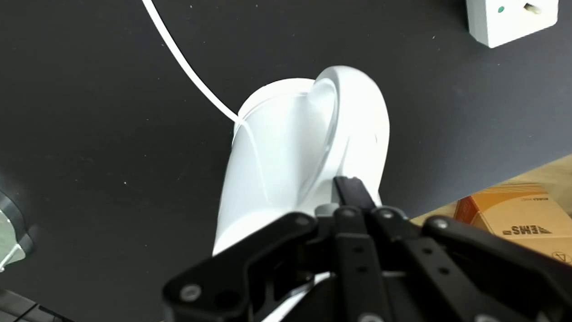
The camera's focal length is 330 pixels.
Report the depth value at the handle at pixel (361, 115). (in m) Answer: Depth: 0.187 metres.
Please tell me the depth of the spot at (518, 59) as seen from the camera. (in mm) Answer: It's roughly 310 millimetres from the lens.
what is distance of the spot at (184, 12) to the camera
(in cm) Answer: I'd estimate 28.9 centimetres.
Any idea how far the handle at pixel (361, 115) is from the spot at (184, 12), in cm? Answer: About 19.4 centimetres apart.
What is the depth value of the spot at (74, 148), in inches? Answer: 14.9 inches or so.
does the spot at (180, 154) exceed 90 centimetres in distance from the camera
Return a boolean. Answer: False
